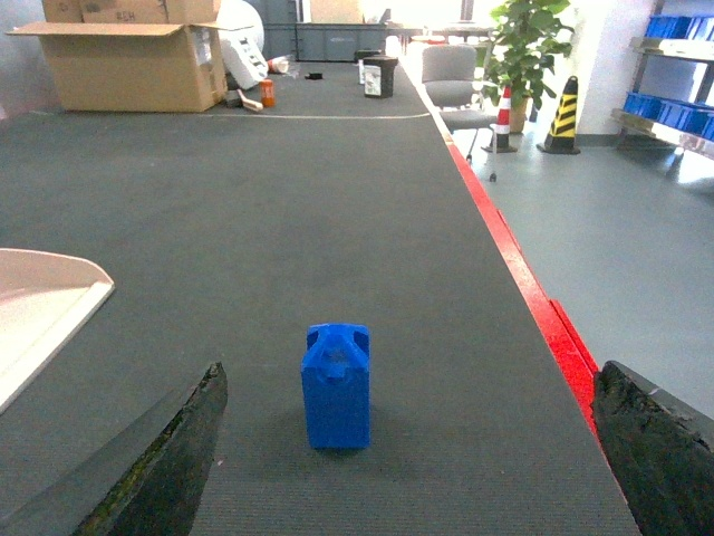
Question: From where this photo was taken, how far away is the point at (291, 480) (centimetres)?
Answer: 31.5 cm

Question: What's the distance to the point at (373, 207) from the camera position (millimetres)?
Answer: 773 mm

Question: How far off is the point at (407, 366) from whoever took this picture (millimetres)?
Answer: 418 mm

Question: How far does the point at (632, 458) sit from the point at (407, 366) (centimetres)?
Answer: 33.5 cm

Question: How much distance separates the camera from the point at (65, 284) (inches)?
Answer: 21.1 in

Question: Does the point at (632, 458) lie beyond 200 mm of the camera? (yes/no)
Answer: no

